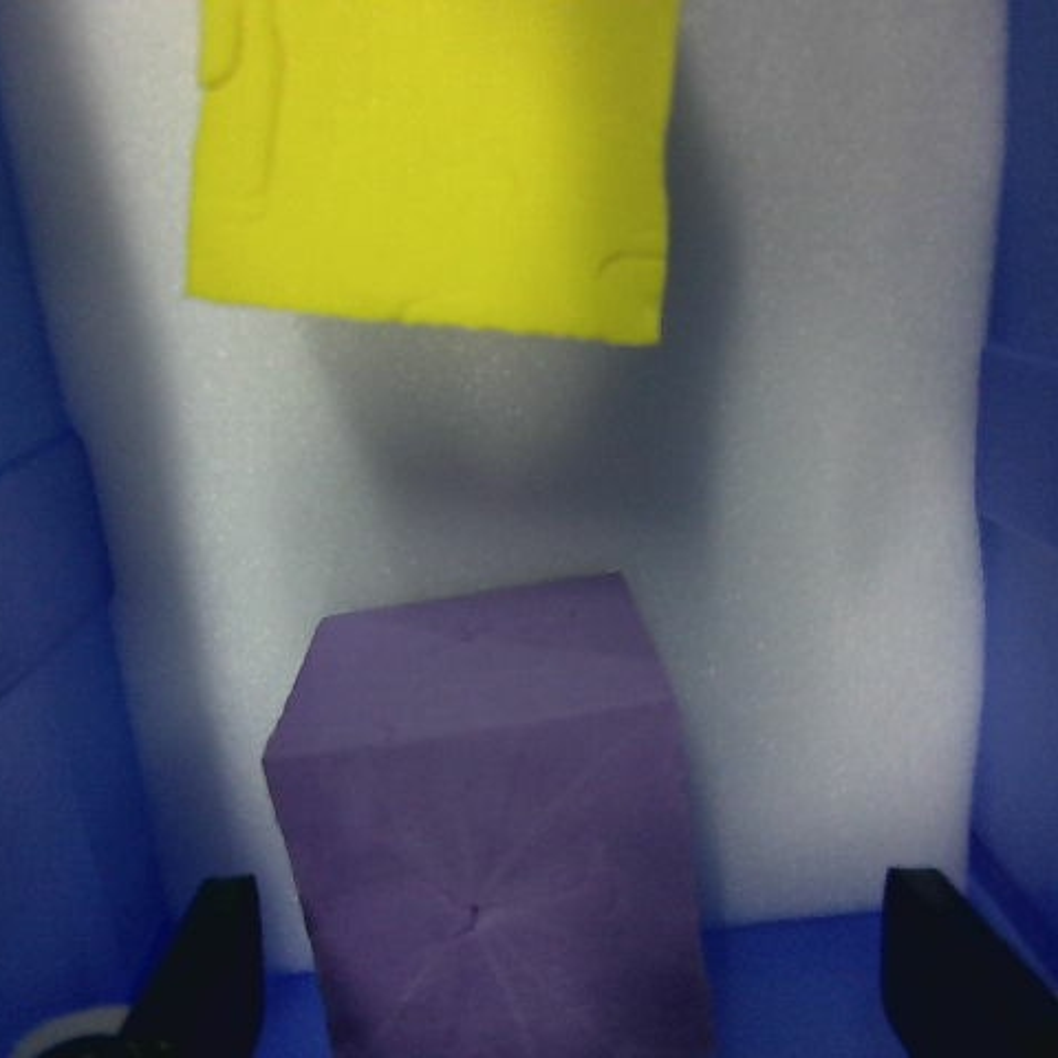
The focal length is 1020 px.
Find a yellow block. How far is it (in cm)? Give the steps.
Pixel: (413, 159)
Endpoints: (196, 149), (661, 172)
Span in pixels = √((661 − 196)² + (172 − 149)²) = 466 px
Actual span ≈ 5.4 cm
Distance = focal length × actual span ÷ span in pixels = 1020 × 5.4 ÷ 466 = 11.8 cm
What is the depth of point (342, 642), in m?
0.183
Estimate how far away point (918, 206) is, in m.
0.178
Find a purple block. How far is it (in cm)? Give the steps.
Pixel: (474, 759)
Endpoints: (295, 866), (688, 810)
Span in pixels = √((688 − 295)² + (866 − 810)²) = 397 px
Actual span ≈ 5.7 cm
Distance = focal length × actual span ÷ span in pixels = 1020 × 5.7 ÷ 397 = 14.6 cm
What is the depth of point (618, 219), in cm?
12.1
